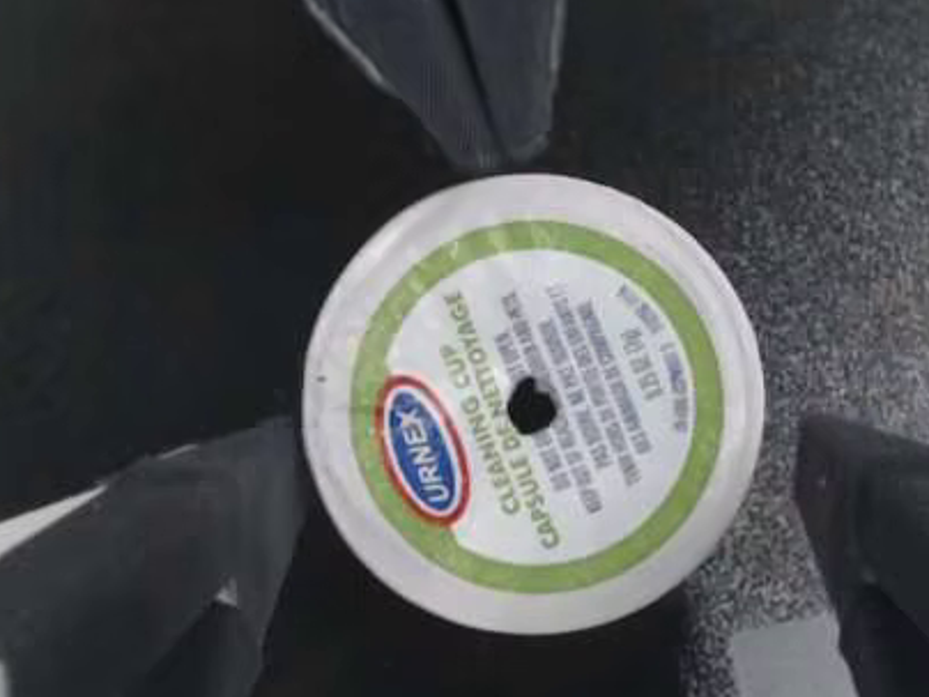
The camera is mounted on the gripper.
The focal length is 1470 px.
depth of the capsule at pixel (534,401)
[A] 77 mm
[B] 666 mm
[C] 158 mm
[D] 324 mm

C

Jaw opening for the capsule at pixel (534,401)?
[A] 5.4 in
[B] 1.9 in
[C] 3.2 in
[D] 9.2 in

B

